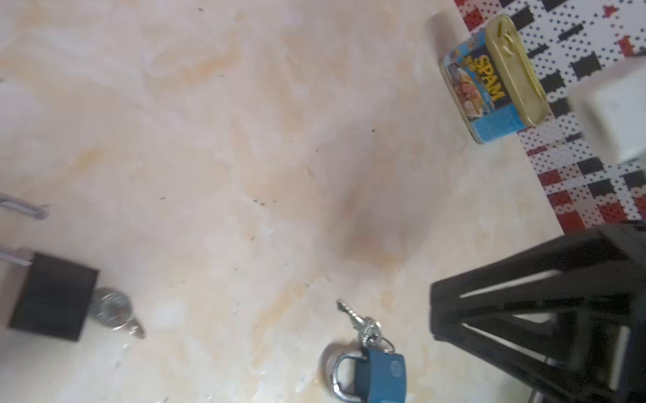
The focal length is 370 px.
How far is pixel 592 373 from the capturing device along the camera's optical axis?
0.18 metres

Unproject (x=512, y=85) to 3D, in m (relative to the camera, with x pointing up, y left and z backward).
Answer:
(0.094, -0.164, -0.389)

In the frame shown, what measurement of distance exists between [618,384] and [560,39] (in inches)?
16.90

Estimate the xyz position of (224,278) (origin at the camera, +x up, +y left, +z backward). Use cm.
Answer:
(-4.1, 5.7, -20.5)

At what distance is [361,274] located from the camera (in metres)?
0.28

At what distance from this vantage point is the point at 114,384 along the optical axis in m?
0.15

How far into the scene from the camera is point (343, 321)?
25.4 centimetres

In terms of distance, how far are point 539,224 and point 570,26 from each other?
0.20 meters

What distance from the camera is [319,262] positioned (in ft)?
0.83

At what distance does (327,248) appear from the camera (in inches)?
10.32

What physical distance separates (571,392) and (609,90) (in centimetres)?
11.6

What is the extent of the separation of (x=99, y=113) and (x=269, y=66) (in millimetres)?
123

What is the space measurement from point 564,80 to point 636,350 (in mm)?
422

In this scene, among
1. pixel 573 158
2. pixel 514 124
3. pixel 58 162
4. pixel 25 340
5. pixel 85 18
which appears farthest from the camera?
pixel 573 158

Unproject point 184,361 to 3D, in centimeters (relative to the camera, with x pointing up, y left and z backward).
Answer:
(-7.8, 7.2, -17.8)

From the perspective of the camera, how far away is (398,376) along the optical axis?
0.25 m

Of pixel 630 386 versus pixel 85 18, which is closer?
pixel 630 386

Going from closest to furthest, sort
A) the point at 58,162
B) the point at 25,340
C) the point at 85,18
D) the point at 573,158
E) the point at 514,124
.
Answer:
the point at 25,340, the point at 58,162, the point at 85,18, the point at 514,124, the point at 573,158

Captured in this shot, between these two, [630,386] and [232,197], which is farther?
[232,197]

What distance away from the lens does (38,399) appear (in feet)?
0.44

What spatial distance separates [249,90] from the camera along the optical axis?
252 millimetres

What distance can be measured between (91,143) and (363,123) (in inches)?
8.15

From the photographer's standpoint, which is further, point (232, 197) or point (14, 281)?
point (232, 197)
